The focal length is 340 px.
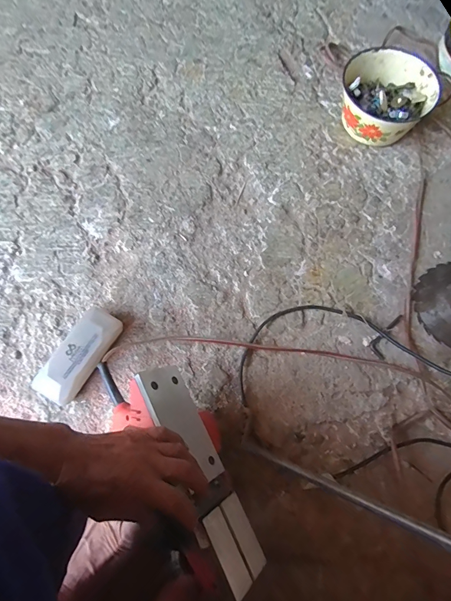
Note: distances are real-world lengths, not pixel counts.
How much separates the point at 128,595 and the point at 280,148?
805 millimetres

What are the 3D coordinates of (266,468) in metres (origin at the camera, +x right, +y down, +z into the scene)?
(0.064, 0.259, 0.509)

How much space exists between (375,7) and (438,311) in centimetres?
79.2

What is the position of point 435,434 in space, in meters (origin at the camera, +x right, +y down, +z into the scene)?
(0.343, 0.219, 0.540)

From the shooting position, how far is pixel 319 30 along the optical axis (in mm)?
874

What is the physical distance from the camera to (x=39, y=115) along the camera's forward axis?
2.458 ft

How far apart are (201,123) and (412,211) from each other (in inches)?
18.46

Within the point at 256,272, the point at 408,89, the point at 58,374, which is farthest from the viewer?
the point at 408,89

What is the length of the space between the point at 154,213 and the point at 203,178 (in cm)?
12.6

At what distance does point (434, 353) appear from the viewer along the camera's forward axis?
576mm

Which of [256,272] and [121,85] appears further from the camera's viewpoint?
[121,85]

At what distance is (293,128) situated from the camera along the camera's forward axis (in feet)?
2.50

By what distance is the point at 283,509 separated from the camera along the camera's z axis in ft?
1.61

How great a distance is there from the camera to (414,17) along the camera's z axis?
899 mm

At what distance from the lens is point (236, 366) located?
57.8 centimetres

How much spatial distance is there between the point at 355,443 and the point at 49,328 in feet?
1.77

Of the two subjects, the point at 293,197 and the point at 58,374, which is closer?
the point at 58,374

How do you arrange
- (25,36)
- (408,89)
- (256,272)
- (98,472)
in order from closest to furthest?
(98,472) < (256,272) < (408,89) < (25,36)

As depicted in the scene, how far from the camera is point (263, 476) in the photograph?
0.51 m

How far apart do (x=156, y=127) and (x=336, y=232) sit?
0.43m

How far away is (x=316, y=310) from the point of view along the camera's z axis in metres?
0.61

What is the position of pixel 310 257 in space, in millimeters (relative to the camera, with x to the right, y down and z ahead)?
(160, -78, 651)

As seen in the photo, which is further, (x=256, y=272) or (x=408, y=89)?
(x=408, y=89)
